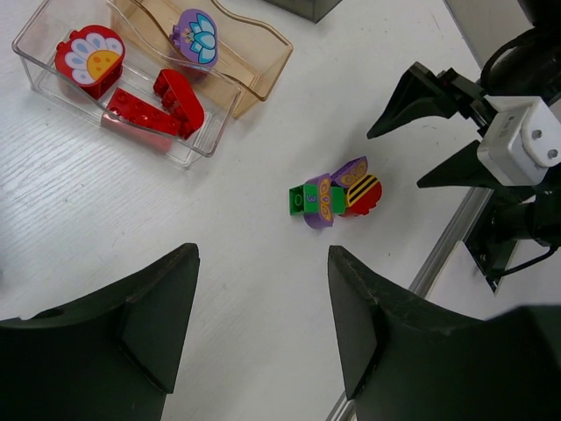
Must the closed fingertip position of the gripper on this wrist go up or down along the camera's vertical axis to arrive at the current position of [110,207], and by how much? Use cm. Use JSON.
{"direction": "up", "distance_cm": 2.3}

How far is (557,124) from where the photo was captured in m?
0.225

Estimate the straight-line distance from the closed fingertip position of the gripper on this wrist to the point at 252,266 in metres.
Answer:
0.232

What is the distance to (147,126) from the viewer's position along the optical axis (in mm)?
314

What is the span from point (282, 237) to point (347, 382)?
0.963ft

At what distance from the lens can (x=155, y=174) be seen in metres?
0.338

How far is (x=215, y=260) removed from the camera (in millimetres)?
358

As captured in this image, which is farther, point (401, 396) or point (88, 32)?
point (88, 32)

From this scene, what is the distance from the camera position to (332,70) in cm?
46.9

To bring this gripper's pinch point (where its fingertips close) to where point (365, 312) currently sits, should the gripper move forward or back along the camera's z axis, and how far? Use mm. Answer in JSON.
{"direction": "back", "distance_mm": 65}

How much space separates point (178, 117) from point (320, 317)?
274 millimetres

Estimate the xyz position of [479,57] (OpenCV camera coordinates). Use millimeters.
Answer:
(430, -328, 714)

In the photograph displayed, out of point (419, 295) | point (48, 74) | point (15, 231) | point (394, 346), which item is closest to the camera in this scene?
point (394, 346)

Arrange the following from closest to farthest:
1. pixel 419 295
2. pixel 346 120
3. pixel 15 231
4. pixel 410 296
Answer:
pixel 410 296 < pixel 15 231 < pixel 346 120 < pixel 419 295

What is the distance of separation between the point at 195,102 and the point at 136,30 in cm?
9.6

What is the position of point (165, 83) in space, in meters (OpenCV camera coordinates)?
(-0.102, -0.122, 0.322)

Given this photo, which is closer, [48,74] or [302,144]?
[48,74]

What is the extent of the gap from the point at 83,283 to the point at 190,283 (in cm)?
20.8

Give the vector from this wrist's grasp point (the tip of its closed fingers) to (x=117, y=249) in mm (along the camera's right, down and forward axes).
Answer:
(-138, 16, 164)

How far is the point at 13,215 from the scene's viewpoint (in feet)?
0.914

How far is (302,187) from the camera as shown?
0.394 metres

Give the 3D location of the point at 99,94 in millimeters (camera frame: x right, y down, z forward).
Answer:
(-159, -109, 310)

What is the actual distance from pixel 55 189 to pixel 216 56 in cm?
19.6

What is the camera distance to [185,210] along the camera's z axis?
0.349m

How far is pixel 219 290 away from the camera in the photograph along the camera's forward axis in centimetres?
35.6

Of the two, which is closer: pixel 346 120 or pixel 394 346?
pixel 394 346

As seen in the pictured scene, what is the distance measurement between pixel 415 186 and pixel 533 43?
269 millimetres
